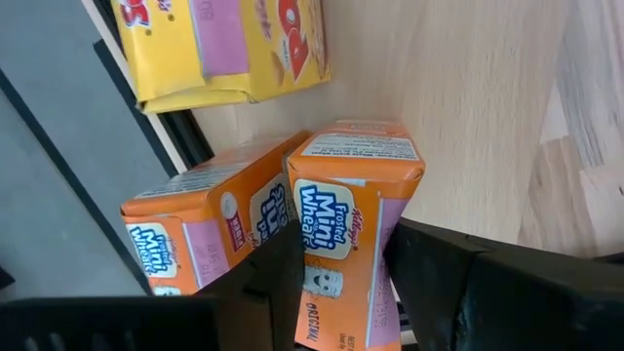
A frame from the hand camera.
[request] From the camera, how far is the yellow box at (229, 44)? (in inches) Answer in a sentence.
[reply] It's 3.4 inches away.
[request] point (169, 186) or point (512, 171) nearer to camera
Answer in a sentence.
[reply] Point (169, 186) is nearer.
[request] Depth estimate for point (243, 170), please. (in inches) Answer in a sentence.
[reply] I'd estimate 5.0 inches.
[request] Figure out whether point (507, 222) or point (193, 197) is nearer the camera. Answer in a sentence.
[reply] That's point (193, 197).
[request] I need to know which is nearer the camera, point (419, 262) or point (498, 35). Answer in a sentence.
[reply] Pretty sure it's point (419, 262).
